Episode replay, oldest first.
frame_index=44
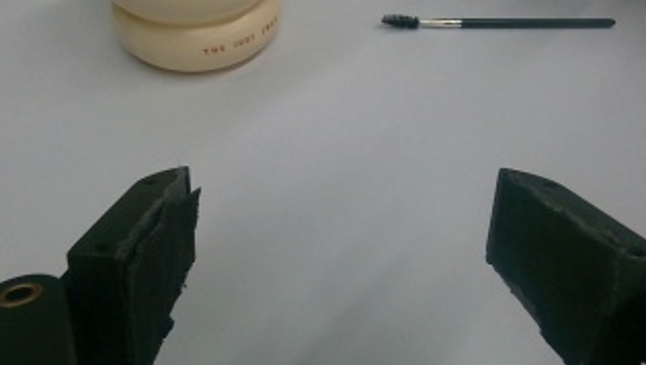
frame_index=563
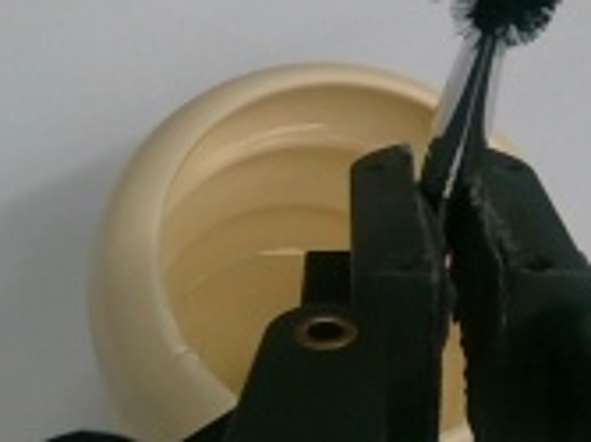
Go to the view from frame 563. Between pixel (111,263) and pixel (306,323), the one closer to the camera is pixel (306,323).
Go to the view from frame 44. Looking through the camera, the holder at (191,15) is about 22.5 cm away.
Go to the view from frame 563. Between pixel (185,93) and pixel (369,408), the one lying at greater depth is pixel (185,93).
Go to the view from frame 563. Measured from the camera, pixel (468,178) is 10.4 cm away.
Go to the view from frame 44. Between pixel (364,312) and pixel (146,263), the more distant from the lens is pixel (364,312).
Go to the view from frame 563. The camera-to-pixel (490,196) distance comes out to 9.5 cm.
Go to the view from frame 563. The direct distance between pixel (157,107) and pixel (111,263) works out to 13.9 cm.
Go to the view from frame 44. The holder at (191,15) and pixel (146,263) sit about 18.6 cm from each other.
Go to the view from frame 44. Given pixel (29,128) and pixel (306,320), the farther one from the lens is pixel (29,128).
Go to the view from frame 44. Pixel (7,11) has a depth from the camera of 28.7 cm.
